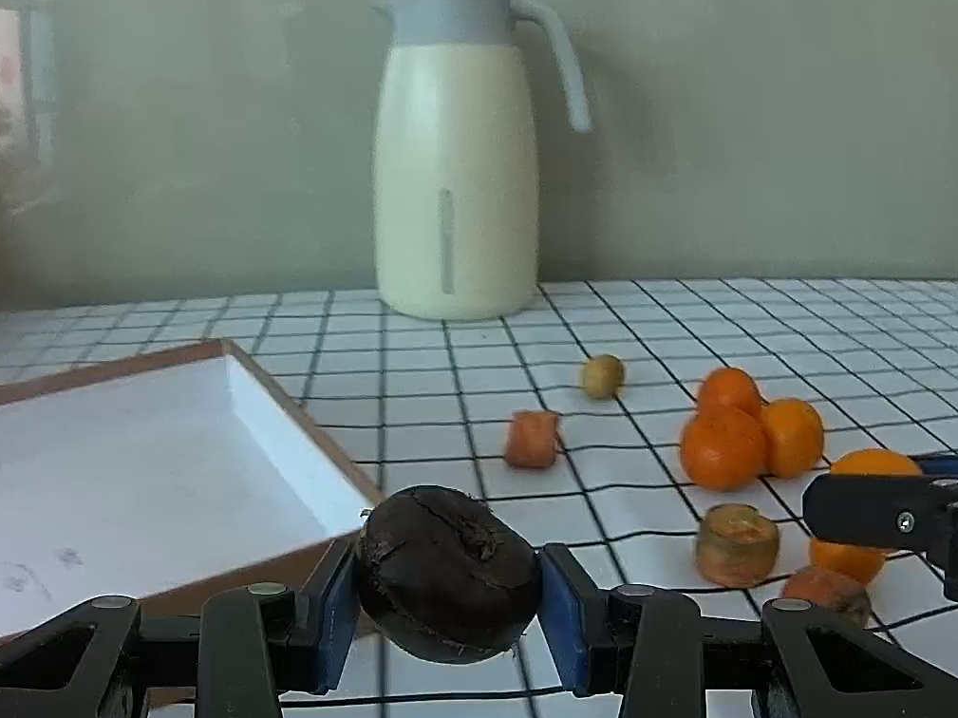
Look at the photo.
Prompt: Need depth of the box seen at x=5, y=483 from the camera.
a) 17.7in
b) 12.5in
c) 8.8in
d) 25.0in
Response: b

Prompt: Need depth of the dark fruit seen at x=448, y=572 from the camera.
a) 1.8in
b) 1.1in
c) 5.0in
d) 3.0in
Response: c

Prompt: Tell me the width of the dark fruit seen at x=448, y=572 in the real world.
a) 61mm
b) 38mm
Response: b

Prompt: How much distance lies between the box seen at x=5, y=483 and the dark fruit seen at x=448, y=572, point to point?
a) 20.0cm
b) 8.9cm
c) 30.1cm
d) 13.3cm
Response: c

